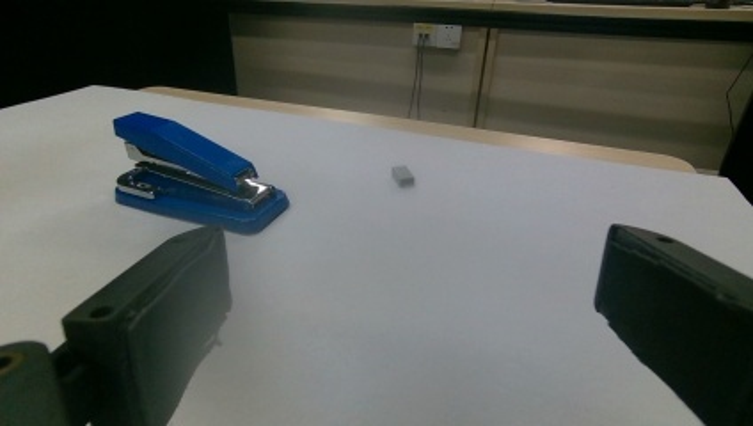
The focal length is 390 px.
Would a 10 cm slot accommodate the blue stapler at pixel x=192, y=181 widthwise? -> yes
